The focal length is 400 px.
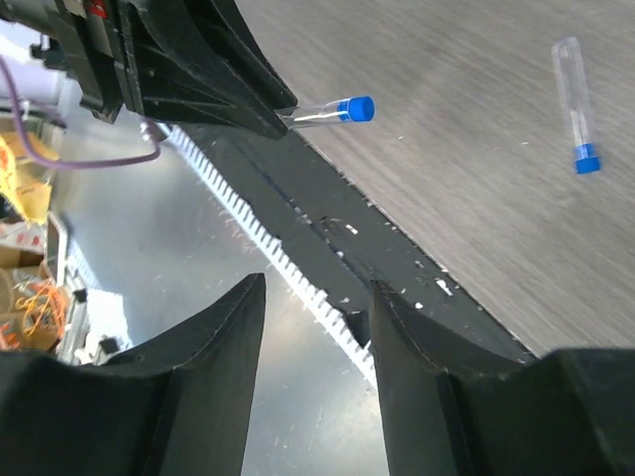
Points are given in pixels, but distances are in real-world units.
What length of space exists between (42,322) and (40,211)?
2717 mm

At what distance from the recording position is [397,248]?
337mm

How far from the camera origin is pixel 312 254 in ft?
1.294

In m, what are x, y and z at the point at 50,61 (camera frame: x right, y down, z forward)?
(-0.256, -0.170, 0.384)

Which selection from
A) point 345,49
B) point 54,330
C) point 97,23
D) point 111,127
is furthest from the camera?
point 54,330

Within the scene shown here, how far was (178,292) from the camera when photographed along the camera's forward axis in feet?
1.815

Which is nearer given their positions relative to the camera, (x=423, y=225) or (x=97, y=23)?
(x=97, y=23)

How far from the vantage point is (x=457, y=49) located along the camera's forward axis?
285mm

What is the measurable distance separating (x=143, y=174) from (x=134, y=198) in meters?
0.048

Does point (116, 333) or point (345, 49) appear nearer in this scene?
point (345, 49)

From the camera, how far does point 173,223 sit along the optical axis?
0.542 metres

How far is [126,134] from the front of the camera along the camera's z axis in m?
0.591

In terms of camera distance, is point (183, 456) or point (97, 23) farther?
point (97, 23)

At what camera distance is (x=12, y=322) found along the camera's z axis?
306.8 centimetres

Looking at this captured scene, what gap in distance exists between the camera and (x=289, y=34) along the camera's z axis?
379 mm

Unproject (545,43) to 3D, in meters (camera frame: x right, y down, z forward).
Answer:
(0.145, -0.124, 0.251)

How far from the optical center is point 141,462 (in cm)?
5.8

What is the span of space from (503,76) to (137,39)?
0.228 meters

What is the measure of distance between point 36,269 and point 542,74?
3.920m

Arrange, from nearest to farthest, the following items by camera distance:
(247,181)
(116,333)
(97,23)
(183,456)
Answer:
(183,456) → (97,23) → (247,181) → (116,333)

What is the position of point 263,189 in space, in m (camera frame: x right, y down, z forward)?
(-0.056, -0.051, 0.426)

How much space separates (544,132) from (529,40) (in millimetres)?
60

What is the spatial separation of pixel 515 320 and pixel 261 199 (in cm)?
26.6
